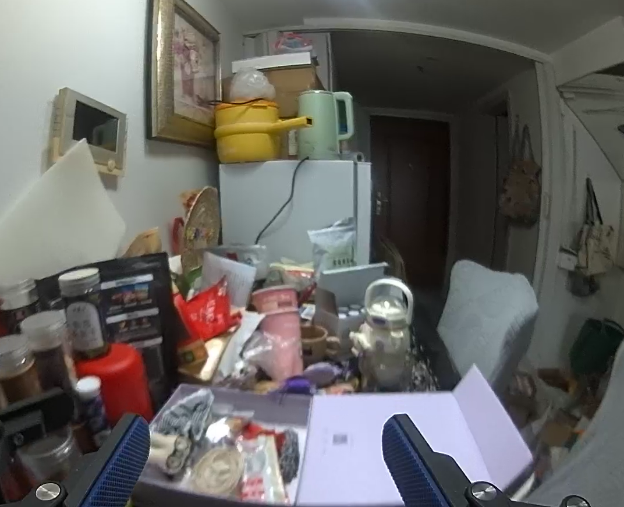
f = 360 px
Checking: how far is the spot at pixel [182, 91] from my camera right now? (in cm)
97.0 cm.
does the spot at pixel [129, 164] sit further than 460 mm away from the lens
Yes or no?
Yes.
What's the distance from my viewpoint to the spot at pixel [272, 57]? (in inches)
49.2 in.
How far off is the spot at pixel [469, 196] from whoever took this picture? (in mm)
3507 mm.
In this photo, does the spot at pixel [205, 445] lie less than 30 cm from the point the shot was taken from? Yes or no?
No.
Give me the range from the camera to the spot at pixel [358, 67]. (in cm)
248.4 cm.
